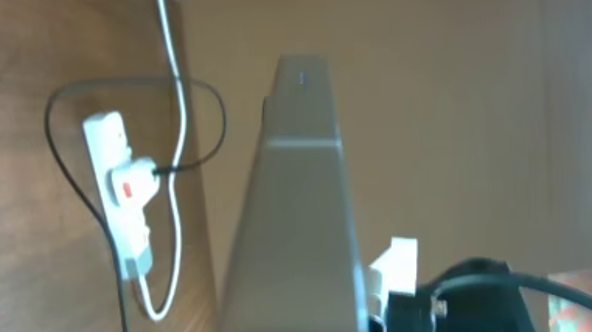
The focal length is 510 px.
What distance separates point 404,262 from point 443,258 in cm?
79.4

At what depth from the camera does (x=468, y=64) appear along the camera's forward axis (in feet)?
2.944

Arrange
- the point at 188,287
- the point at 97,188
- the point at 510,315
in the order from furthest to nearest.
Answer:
1. the point at 188,287
2. the point at 97,188
3. the point at 510,315

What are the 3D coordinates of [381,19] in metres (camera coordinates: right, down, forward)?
(0.151, -0.258, 0.905)

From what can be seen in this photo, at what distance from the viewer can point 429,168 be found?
92.3 cm

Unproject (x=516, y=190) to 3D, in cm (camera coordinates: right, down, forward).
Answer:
(40.5, 4.5, 91.3)

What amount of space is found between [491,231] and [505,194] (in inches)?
2.92

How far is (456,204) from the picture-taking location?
0.926 meters

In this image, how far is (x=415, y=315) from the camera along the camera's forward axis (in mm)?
179

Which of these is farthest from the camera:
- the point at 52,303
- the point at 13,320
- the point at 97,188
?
the point at 97,188

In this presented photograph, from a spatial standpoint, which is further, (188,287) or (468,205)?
(468,205)

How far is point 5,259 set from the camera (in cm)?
42.2

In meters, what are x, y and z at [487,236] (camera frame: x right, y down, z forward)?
(0.359, 0.133, 0.928)

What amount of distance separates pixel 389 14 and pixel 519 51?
0.237 m

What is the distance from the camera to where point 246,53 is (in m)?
0.937

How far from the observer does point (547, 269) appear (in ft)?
3.051

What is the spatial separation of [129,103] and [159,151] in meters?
0.109

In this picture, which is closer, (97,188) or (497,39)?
(97,188)

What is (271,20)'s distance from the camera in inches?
36.44

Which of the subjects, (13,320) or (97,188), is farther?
(97,188)

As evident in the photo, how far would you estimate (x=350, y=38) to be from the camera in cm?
91.3

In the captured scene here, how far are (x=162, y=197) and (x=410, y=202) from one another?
448 millimetres

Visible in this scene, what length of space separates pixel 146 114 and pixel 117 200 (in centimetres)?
20.4
